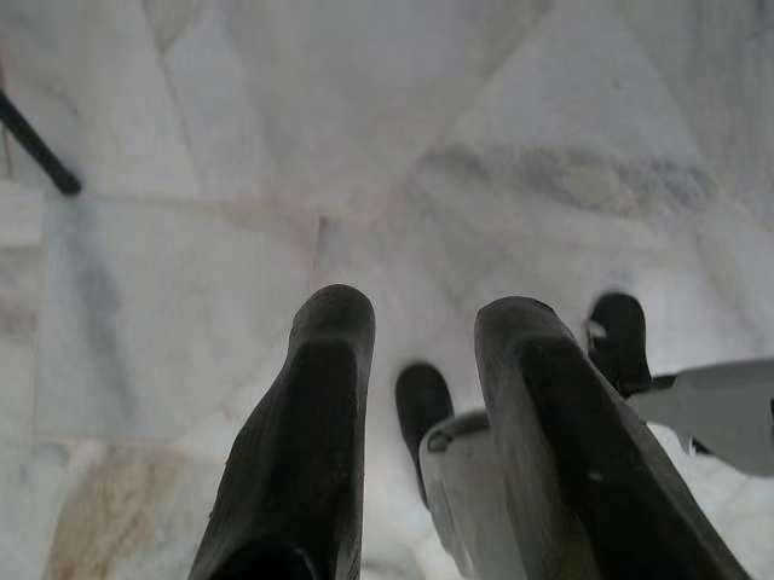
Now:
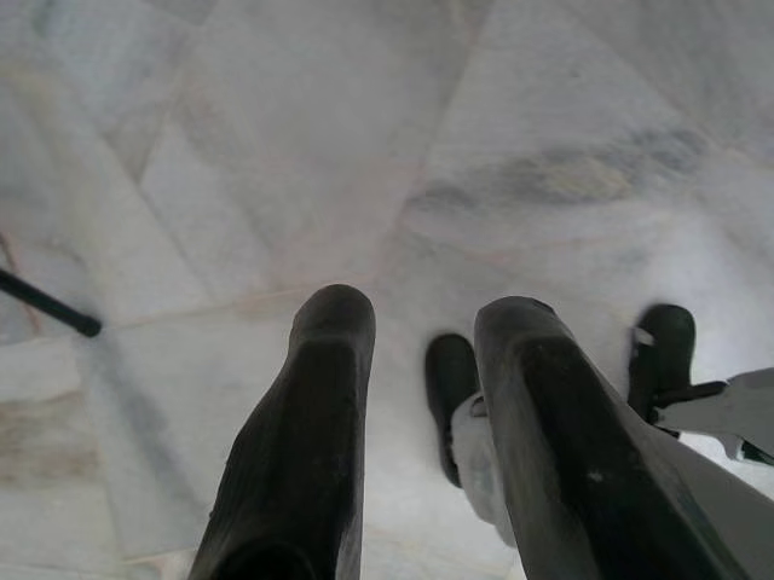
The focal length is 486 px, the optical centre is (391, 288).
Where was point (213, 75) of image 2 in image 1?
out of view
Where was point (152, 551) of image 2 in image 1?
[67, 432]
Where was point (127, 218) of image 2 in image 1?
[141, 88]
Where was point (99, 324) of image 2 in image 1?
[80, 186]
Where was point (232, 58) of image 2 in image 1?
out of view
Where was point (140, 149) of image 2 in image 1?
[175, 23]
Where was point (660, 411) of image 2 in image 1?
hidden
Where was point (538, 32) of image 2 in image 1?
[596, 35]
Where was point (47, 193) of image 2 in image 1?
[63, 37]
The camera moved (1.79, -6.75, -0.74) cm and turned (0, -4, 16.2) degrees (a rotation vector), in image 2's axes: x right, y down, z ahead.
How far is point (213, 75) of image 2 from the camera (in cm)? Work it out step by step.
Match in image 1: out of view, so can't triangulate
Depth by eye ≈ 62.4 cm
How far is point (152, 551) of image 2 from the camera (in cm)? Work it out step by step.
Match in image 1: (67, 432)
Lens distortion: small
With the camera's turn undone = (67, 432) rotated by (0, 4, -16.2) degrees = (163, 503)
Parallax in y = 503 - 551 = -48 px
Pixels from centre = 503 - 288 = 215 px
Depth = (focal length × move down - pixels from centre × move ahead) / parallax = (486 × (-6.75) - 215 × (-0.74)) / (-48) = (-3280.5 - (-159.1)) / (-48) = -3121.4 / (-48) = 65.0 cm
